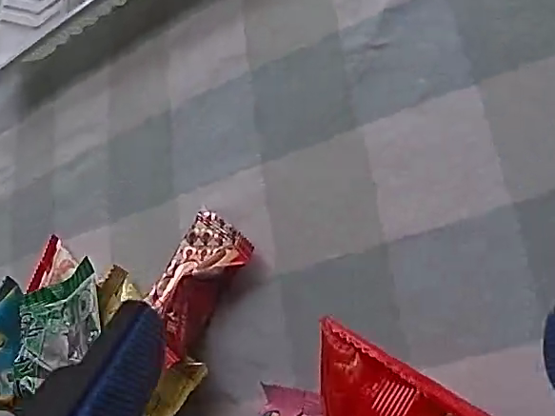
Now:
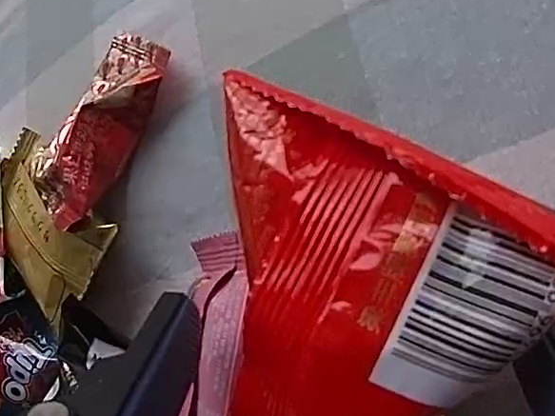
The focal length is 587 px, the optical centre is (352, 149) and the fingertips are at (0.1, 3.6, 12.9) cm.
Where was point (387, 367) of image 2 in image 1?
out of view
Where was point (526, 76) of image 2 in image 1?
[502, 311]
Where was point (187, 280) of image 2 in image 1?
[257, 408]
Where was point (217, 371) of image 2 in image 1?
out of view
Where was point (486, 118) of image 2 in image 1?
[472, 335]
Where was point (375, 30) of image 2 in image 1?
[405, 263]
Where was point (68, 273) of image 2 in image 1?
[163, 394]
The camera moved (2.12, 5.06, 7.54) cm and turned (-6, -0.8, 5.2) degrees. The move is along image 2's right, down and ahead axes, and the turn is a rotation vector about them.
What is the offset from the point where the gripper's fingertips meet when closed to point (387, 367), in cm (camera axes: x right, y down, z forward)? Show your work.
In image 1: out of view, so can't triangulate
Depth by eye ≈ 8.6 cm
Right of the camera ≈ 0.5 cm
Down from the camera ≈ 3.4 cm
From the fingertips = (right, down, depth) - fingertips = (0.5, 3.4, 8.6) - (0.1, 3.6, 12.9) = (0.4, -0.2, -4.3) cm
Between the fingers? maybe
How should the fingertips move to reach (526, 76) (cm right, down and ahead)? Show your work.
In image 1: (502, 311)
Lens distortion: too large to triangulate
Depth by eye ≈ 13.7 cm
Right of the camera ≈ 4.2 cm
Down from the camera ≈ -1.8 cm
From the fingertips = (right, down, depth) - fingertips = (4.2, -1.8, 13.7) - (0.1, 3.6, 12.9) = (4.1, -5.4, 0.8) cm
Between the fingers? no
